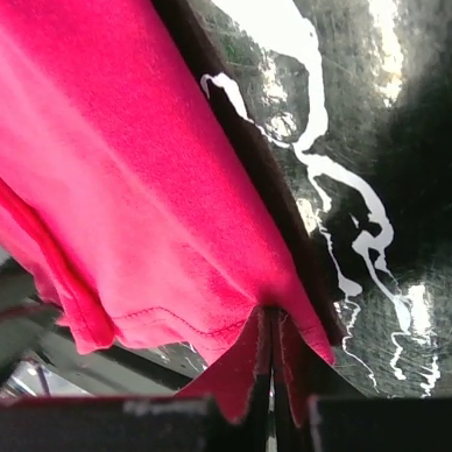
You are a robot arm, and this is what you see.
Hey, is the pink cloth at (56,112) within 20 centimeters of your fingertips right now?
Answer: Yes.
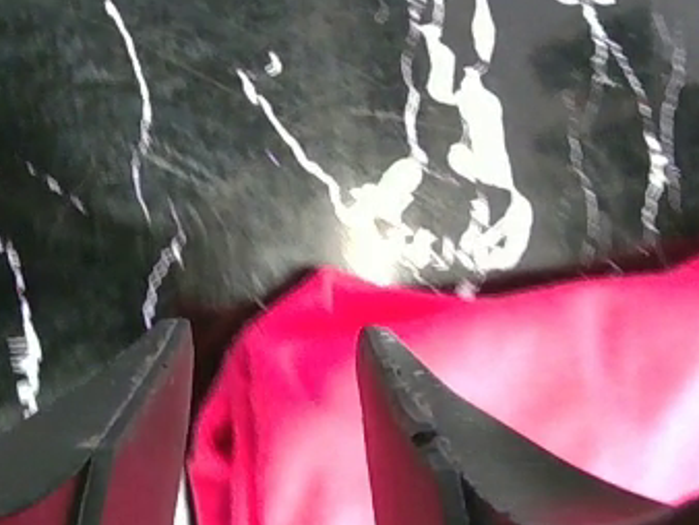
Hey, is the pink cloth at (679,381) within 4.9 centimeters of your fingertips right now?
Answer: No.
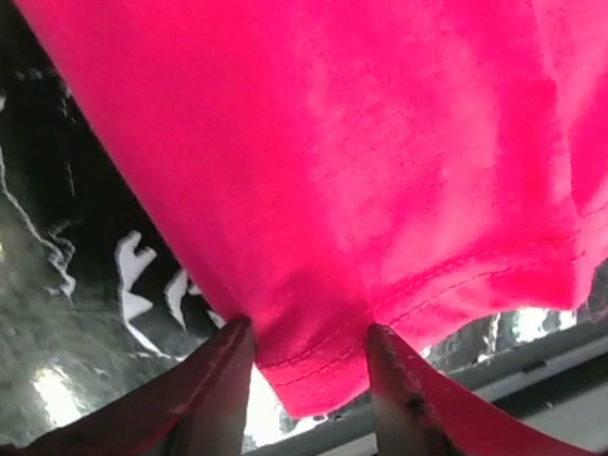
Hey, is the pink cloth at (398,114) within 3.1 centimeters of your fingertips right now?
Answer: No.
